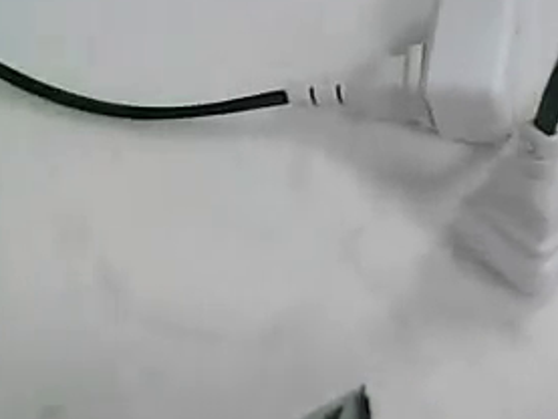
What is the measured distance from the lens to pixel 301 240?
24.1cm

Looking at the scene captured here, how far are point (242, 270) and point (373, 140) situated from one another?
5.0 cm

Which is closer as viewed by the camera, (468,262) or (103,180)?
(468,262)

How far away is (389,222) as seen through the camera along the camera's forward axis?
238mm

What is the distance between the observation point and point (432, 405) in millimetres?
216

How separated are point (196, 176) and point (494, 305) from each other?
0.088m

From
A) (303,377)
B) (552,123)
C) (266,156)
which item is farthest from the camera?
(266,156)

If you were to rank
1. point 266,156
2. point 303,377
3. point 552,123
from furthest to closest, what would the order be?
point 266,156
point 303,377
point 552,123

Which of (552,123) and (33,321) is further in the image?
(33,321)

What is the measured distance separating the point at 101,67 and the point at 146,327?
0.264 ft

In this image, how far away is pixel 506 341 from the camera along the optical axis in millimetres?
219

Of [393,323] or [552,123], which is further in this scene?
[393,323]

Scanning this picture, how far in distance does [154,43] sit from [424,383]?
0.418 ft

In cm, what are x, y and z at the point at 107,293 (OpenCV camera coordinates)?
(-4.4, 2.2, 24.6)

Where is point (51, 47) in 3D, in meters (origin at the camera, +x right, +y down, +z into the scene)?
(-0.065, -0.046, 0.281)

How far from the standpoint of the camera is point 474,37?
22.3 centimetres

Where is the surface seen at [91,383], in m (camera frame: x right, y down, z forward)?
(-0.046, 0.044, 0.236)

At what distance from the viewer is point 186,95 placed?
266 millimetres

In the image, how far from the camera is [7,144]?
0.886ft

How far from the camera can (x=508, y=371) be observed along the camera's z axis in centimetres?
21.6

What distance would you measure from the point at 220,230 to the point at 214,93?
0.042 metres

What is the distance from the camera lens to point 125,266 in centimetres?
24.8
